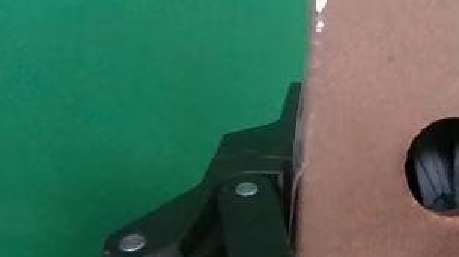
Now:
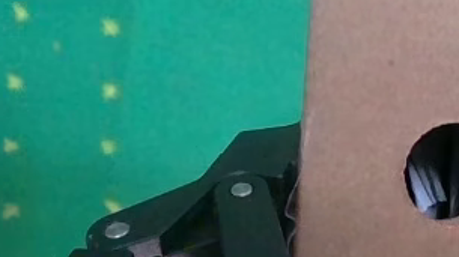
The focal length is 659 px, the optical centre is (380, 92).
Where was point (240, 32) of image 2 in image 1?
out of view
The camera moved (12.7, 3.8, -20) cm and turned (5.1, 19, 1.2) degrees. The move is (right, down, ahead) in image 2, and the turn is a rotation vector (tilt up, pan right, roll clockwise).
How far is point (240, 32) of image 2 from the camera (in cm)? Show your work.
In image 1: out of view, so can't triangulate
Estimated depth ≈ 60.2 cm
